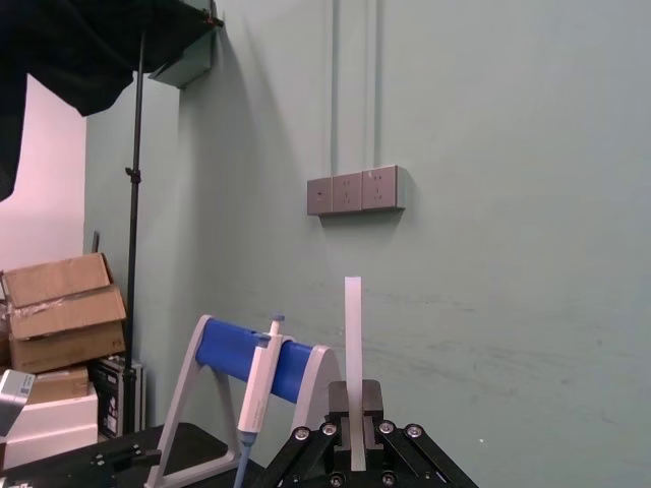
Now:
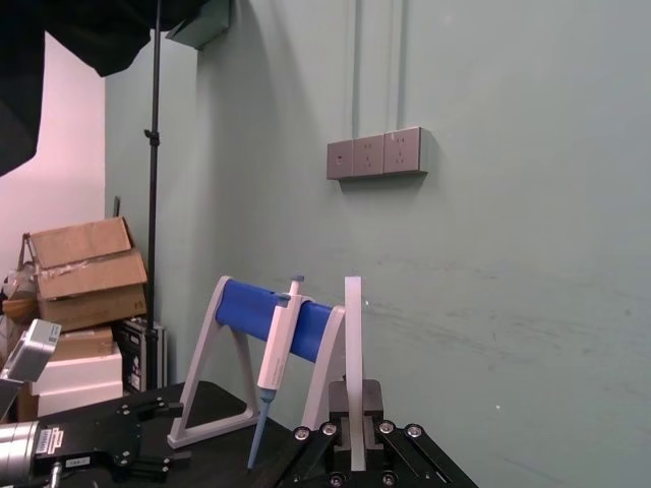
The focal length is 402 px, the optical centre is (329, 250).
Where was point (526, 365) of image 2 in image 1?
[506, 397]
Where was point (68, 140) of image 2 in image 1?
[47, 176]
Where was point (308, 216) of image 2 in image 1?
[289, 251]
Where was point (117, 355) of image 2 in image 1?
[93, 396]
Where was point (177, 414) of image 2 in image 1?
[154, 462]
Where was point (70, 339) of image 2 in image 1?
[43, 380]
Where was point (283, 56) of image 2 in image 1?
[263, 97]
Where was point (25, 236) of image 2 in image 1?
[0, 274]
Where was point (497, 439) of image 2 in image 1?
[482, 474]
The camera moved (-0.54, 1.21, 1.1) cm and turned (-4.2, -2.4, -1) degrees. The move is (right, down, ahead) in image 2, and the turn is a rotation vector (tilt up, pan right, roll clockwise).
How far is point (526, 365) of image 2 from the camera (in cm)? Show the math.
Match in image 1: (506, 397)
Lens distortion: small
Corrected for the turn = (506, 397) rotated by (4.2, 2.4, 1) degrees = (520, 370)
Disparity in x = 520 − 526 = -6 px, too small to triangulate
Estimated depth ≈ 67.5 cm
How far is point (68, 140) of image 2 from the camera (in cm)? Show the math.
Match in image 1: (47, 176)
Lens distortion: small
Corrected for the turn = (47, 176) rotated by (4.2, 2.4, 1) degrees = (69, 143)
Disparity in y = 143 − 140 = 3 px, too small to triangulate
Estimated depth ≈ 223.1 cm
